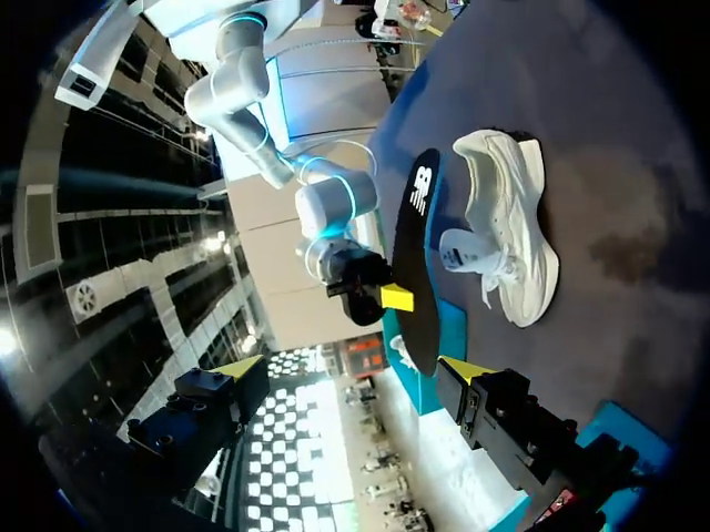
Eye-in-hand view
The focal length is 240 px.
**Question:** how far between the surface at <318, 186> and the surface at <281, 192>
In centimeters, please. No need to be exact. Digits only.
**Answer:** 185

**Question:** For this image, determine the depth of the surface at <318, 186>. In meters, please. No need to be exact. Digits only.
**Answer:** 0.43

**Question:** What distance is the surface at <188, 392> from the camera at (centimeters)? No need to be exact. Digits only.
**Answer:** 6

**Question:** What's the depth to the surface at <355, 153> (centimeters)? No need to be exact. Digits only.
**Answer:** 206

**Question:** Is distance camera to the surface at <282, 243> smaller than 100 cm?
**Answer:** no

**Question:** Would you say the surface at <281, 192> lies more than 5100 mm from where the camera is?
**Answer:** no

